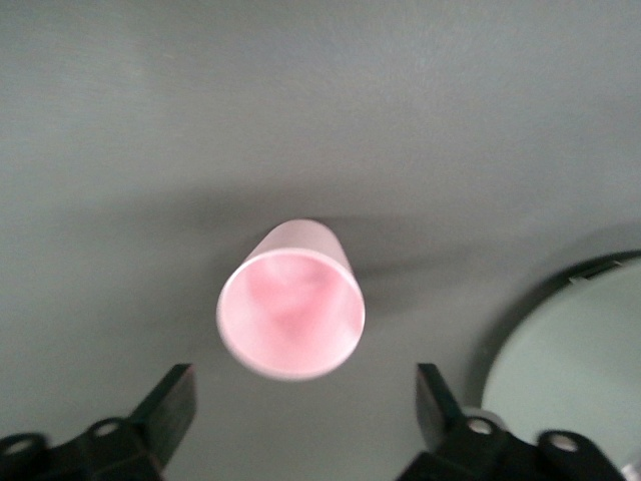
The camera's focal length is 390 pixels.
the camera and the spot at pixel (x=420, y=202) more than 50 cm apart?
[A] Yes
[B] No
B
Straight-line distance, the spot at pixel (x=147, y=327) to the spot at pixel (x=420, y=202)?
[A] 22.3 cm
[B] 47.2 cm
A
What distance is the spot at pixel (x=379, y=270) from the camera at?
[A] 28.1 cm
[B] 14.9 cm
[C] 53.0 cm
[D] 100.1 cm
A
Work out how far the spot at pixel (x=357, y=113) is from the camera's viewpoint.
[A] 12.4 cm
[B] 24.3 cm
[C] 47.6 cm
B
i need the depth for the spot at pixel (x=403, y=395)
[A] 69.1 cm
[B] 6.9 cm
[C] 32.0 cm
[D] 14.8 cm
C
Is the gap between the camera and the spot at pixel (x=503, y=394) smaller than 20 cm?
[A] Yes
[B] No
B
